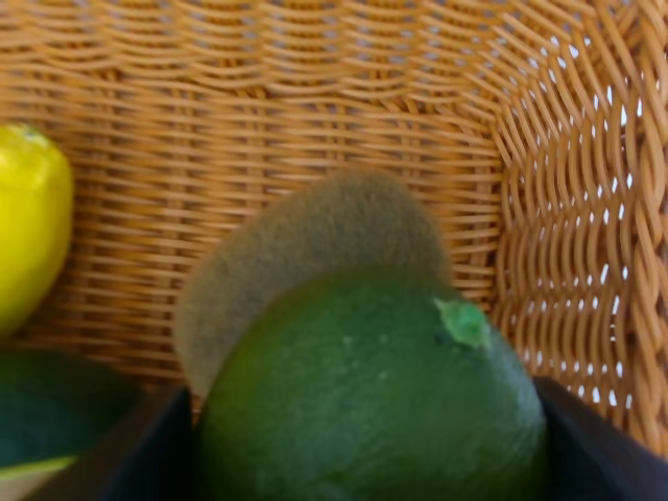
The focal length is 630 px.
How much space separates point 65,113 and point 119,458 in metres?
0.167

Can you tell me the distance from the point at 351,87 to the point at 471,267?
0.080m

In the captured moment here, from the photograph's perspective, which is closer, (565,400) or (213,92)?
(565,400)

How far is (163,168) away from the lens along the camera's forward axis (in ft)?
0.763

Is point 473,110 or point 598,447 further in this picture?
point 473,110

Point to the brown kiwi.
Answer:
[314, 252]

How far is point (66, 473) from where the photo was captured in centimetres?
9.1

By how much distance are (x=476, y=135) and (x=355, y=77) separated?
0.169 ft

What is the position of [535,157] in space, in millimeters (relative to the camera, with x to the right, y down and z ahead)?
(70, -33, 224)

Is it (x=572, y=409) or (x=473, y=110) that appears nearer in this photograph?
(x=572, y=409)

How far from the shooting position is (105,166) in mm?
230

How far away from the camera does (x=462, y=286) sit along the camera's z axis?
0.239 meters

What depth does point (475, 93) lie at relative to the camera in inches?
9.19

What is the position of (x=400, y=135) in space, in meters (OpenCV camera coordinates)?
(0.024, -0.044, 0.239)

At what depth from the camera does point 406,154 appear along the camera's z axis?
239 millimetres

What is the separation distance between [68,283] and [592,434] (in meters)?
0.185

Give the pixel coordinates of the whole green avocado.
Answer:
(376, 397)

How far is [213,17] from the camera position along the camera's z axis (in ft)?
0.686

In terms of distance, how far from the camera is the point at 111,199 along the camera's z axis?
0.230m
